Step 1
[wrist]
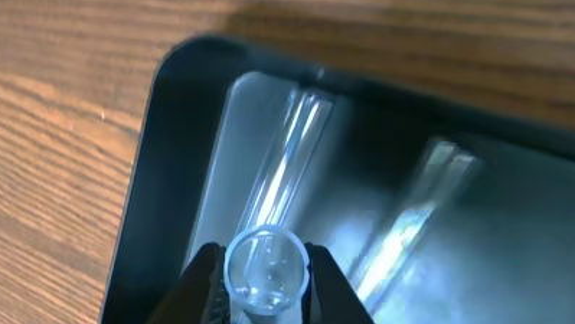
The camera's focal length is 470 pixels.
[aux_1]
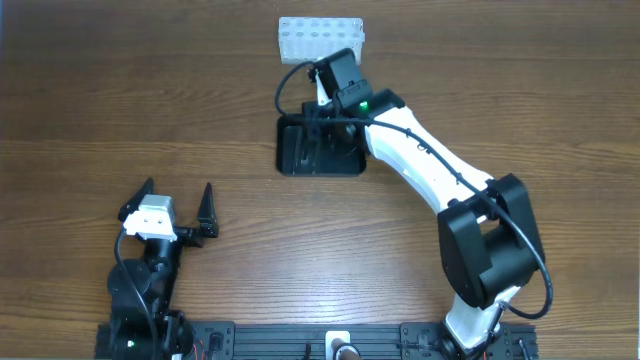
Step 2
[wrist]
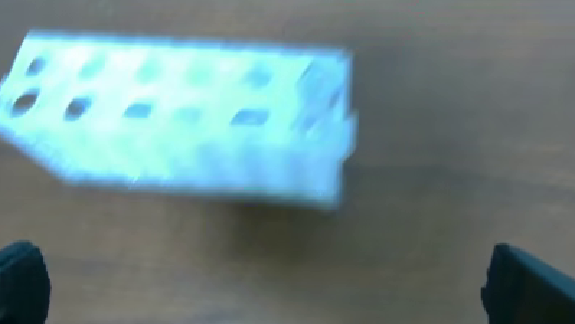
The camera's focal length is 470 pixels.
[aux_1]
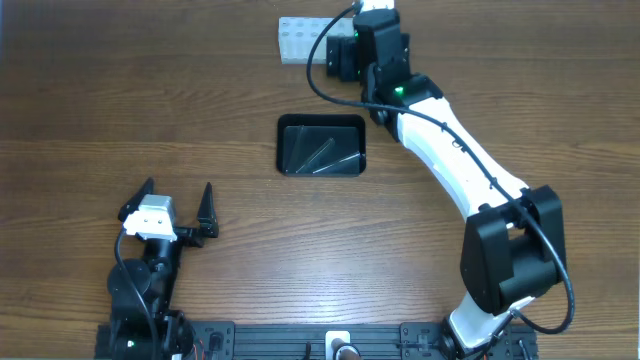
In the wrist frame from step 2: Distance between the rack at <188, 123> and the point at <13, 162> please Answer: 173mm
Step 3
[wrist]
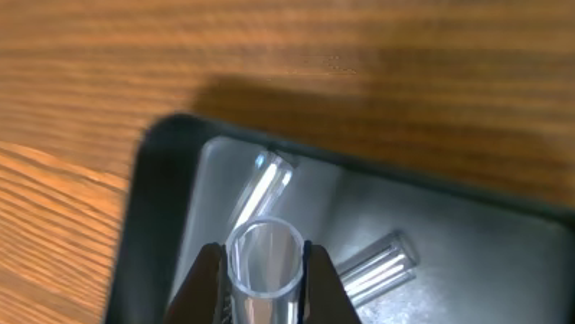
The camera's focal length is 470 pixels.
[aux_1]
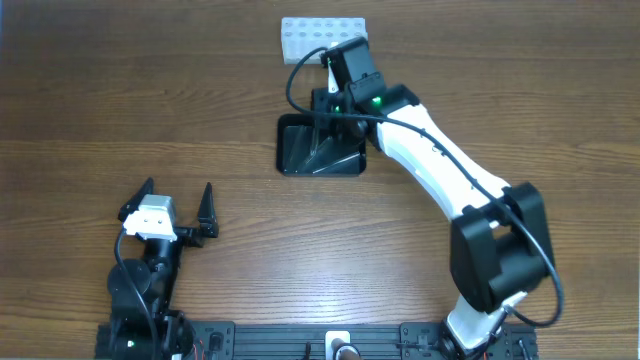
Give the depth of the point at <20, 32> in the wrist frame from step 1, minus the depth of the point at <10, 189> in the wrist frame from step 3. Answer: -40mm
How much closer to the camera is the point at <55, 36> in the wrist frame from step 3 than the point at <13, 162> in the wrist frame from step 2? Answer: 63mm
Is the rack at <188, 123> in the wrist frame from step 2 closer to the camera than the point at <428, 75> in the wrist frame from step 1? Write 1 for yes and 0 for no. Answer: 0
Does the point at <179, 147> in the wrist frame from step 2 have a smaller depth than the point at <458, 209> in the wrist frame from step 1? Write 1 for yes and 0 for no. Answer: 0
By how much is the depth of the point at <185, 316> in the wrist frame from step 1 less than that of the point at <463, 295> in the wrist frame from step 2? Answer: 207mm
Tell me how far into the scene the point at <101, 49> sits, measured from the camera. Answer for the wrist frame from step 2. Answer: 243mm
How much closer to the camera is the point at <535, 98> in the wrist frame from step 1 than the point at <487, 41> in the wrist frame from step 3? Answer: 29mm
